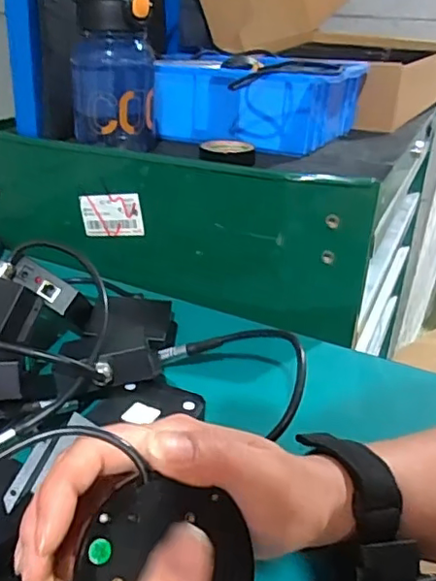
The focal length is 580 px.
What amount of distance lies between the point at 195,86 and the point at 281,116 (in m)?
0.10

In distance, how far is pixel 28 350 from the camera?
37.1 centimetres

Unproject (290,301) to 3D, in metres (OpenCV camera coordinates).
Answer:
(0.073, 0.011, 0.612)

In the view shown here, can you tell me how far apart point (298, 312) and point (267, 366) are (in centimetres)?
11.5

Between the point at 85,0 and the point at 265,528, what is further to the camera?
the point at 85,0

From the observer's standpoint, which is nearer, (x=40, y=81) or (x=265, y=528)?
(x=265, y=528)

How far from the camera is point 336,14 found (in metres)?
1.15

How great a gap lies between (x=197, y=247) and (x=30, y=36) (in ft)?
0.93

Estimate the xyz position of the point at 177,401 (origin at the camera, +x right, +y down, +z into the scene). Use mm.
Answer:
(-31, 79, 410)

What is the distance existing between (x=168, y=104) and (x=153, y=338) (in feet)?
1.01

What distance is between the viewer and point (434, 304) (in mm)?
2190

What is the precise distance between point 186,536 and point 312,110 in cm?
50.3

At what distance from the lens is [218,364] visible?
0.50 meters

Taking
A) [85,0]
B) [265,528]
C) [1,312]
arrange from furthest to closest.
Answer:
[85,0] → [1,312] → [265,528]

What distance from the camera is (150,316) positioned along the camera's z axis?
0.52 meters

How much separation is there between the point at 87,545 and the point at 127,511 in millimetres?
19

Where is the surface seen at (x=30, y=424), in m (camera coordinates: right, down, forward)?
(-0.126, 0.090, 0.378)

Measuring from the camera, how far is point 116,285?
614 millimetres

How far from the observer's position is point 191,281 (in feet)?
2.02

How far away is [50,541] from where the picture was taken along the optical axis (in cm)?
20.8

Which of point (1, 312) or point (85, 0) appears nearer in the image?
point (1, 312)

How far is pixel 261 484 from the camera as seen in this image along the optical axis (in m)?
0.23

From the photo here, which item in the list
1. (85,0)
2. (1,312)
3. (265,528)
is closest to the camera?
(265,528)
